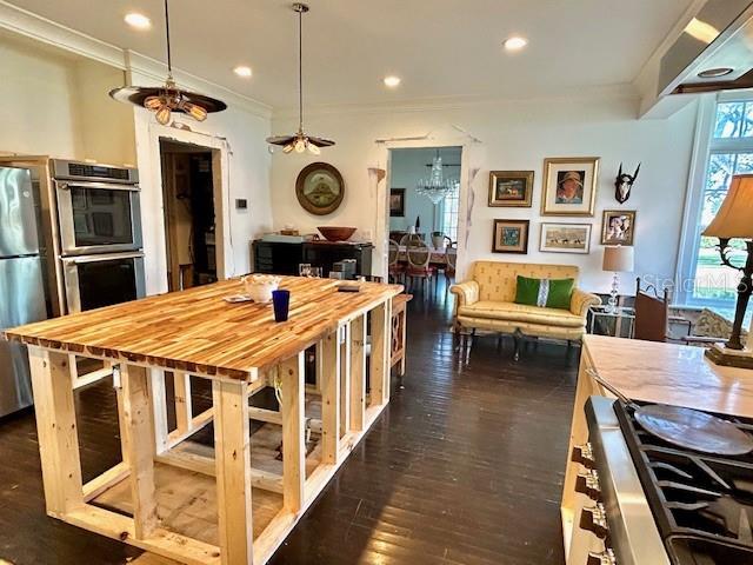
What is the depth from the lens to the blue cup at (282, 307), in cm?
194.7
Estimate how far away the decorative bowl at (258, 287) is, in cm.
232.0
